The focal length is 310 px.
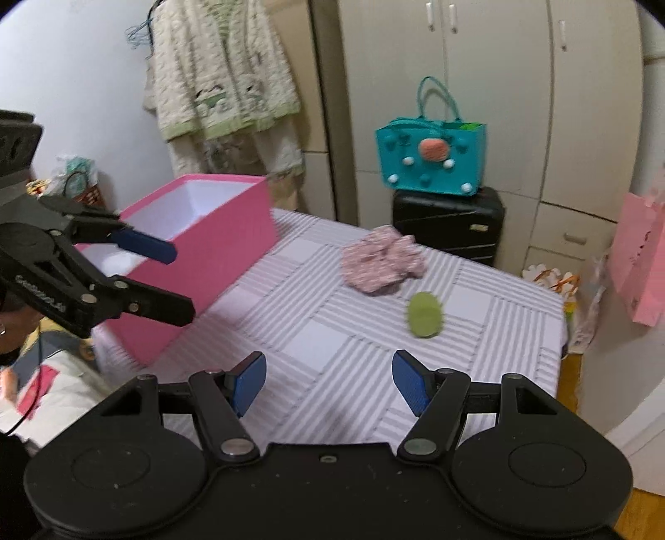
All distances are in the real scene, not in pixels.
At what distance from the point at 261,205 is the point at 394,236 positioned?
0.19 meters

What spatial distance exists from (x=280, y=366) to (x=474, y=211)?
0.75 metres

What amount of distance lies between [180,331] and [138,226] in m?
0.23

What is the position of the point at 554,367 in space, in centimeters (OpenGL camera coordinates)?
(23.9, -8.4, -25.5)

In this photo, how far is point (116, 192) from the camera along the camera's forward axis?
1239 millimetres

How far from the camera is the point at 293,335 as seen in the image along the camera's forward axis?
0.34 metres

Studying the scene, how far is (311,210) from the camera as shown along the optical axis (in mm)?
1515

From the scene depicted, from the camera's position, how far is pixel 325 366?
0.979ft

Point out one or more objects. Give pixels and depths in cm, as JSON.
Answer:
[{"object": "hanging garment", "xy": [224, 83], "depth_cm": 86.1}, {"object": "striped tablecloth", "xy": [332, 340], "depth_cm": 32.4}, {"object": "teal handbag", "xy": [432, 160], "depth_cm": 77.5}, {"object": "black suitcase", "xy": [451, 224], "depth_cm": 85.2}, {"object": "pink box", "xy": [215, 249], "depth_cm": 37.1}]

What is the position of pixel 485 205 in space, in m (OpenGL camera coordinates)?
(0.463, 0.241, -0.800)

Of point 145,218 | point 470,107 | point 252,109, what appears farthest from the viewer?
point 252,109

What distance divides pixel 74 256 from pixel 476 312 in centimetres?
37.2

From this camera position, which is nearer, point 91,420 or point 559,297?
point 91,420

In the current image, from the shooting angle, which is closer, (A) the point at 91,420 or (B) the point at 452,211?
(A) the point at 91,420

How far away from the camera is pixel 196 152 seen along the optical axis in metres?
0.98

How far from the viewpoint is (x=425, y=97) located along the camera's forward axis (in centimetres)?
83.7

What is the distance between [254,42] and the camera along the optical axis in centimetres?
87.7

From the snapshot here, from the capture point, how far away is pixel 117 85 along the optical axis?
99.7cm
